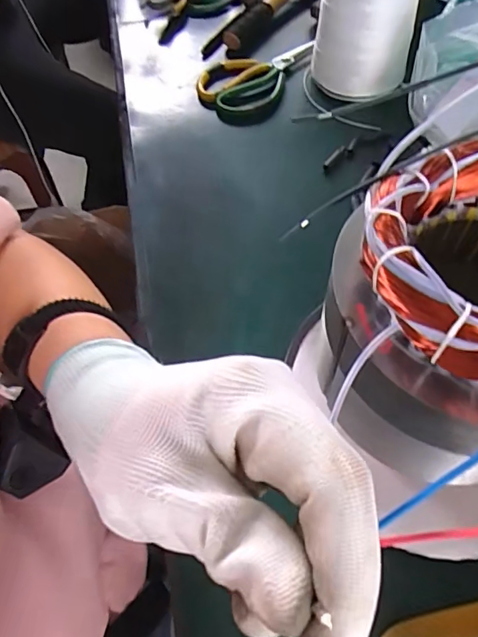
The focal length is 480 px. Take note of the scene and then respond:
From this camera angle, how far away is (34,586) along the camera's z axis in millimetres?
268

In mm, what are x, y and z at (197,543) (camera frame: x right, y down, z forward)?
(-11, 64, 145)

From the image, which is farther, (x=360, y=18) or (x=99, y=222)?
(x=99, y=222)

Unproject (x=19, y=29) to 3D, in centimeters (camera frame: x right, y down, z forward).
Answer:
(-40.3, -53.9, 87.5)

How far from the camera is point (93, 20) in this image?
1162 millimetres

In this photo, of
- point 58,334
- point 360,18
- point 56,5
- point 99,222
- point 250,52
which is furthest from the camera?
point 56,5

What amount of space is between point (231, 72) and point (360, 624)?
609 mm

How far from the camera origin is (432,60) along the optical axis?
480mm

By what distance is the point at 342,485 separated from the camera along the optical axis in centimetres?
12.7

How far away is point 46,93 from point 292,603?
3.296 ft

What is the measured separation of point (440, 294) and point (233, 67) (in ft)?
1.68

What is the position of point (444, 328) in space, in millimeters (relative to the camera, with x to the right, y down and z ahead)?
(85, 3, 196)

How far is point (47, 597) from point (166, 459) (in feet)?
0.60

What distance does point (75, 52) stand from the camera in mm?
1187

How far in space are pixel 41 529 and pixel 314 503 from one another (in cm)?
21.0

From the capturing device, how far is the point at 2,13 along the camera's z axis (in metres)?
0.85

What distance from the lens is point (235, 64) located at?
596 millimetres

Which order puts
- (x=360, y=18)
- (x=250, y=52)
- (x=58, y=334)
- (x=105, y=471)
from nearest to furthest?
(x=105, y=471)
(x=58, y=334)
(x=360, y=18)
(x=250, y=52)

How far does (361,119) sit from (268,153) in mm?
115

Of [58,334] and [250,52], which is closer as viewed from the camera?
[58,334]

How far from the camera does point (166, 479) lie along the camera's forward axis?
0.15 m

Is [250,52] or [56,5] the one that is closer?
[250,52]

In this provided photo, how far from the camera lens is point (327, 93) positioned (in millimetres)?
559
